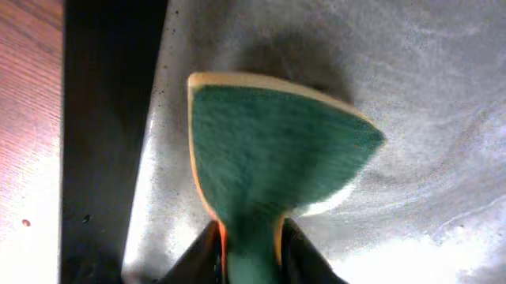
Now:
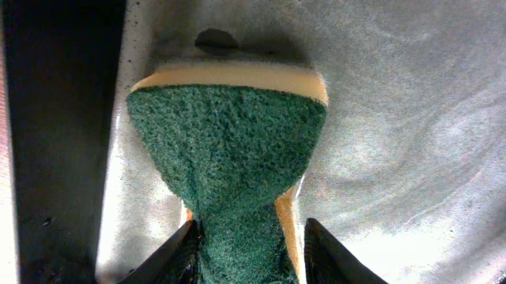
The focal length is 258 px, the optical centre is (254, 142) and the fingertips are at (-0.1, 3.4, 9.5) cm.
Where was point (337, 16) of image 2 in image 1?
[371, 19]
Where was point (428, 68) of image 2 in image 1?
[477, 63]
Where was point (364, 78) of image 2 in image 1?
[405, 73]
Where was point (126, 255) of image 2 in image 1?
[151, 256]
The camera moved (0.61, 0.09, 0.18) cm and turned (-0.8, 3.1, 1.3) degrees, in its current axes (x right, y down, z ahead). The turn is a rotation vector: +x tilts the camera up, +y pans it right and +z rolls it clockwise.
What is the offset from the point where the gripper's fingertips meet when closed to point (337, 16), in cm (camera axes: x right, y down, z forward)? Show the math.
Same point in image 1: (371, 19)
Lens distortion: small
With the camera's turn undone = (371, 19) rotated by (0.8, -3.1, -1.3) degrees = (352, 15)
Disparity in x = 352 − 337 = 15 px
Pixels from centre = 352 − 254 = 98 px
Depth = (focal length × move right − pixels from centre × move ahead) / disparity = (258 × 0.61 − 98 × 0.18) / 15 = (157.38 − 17.64) / 15 = 139.74 / 15 = 9.3 cm
Right of the camera = (x − centre x) × depth / focal length = (337 − 254) × 9.3 / 258 = 3.0 cm
Down from the camera = (y − centre y) × depth / focal length = (16 − 142) × 9.3 / 258 = -4.5 cm
From the fingertips = (right, down, depth) − fingertips = (3.0, -4.5, 9.3) − (-0.1, 3.4, 9.5) = (3.1, -7.9, -0.2) cm
Would closing now pinch that exact spot? no
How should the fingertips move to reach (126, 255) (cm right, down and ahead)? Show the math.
Same point in image 1: (151, 256)
Lens distortion: small
With the camera's turn undone = (151, 256) rotated by (0.8, -3.1, -1.3) degrees = (138, 257)
Disparity in x = 138 − 126 = 12 px
Pixels from centre = 138 − 254 = -116 px
Depth = (focal length × move right − pixels from centre × move ahead) / disparity = (258 × 0.61 − (-116) × 0.18) / 12 = (157.38 − (-20.88)) / 12 = 178.26 / 12 = 14.9 cm
Right of the camera = (x − centre x) × depth / focal length = (126 − 254) × 14.9 / 258 = -7.4 cm
Down from the camera = (y − centre y) × depth / focal length = (255 − 142) × 14.9 / 258 = 6.5 cm
From the fingertips = (right, down, depth) − fingertips = (-7.4, 6.5, 14.9) − (-0.1, 3.4, 9.5) = (-7.3, 3.1, 5.4) cm
Would closing now pinch that exact spot? no
